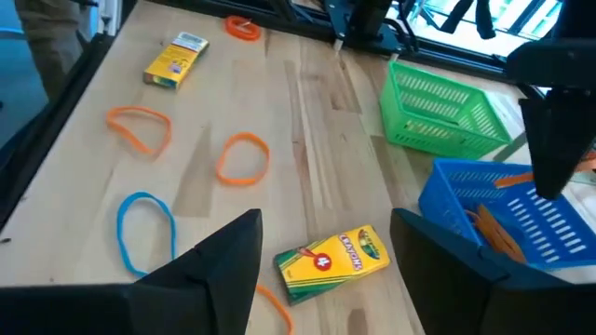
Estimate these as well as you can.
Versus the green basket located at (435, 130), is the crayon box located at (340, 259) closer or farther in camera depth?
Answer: closer
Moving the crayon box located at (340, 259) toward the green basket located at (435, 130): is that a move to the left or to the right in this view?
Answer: right
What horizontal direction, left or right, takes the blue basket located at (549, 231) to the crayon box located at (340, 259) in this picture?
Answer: left
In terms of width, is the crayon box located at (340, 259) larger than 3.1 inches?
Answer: no
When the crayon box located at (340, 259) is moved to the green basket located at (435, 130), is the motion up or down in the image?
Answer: up
